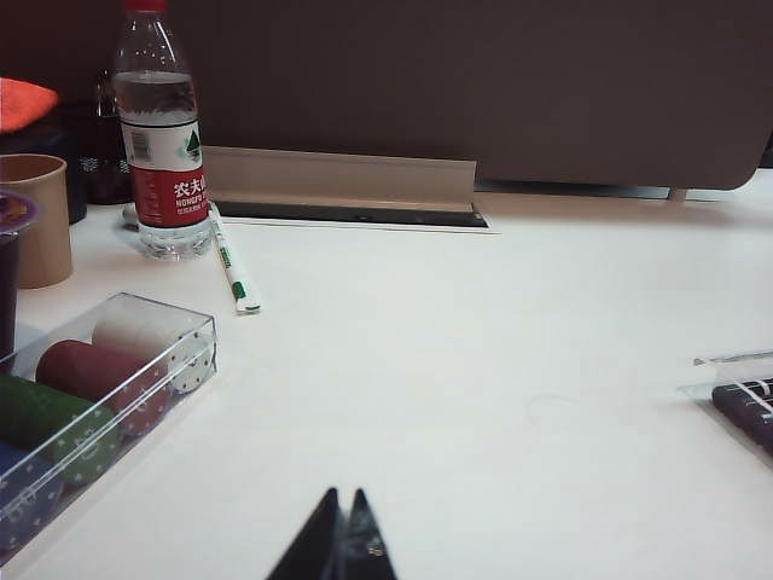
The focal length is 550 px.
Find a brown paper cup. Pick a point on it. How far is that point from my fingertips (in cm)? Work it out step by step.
Where the fingertips would meet: pixel (343, 511), depth ≈ 9.5 cm
Brown paper cup: pixel (46, 238), depth ≈ 44.0 cm
Ahead = object depth − fingertip depth = 44.0 − 9.5 = 34.5 cm
Right of the fingertips ≈ -27.0 cm
Down from the fingertips ≈ -8.0 cm
Straight-line distance = √(ahead² + right² + down²) = √(34.5² + (-27.0)² + (-8.0)²) = 44.5 cm
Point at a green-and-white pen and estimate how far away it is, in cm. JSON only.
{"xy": [248, 305], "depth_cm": 44.5}
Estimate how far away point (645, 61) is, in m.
0.678
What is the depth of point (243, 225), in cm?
60.3
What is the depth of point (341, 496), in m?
0.290
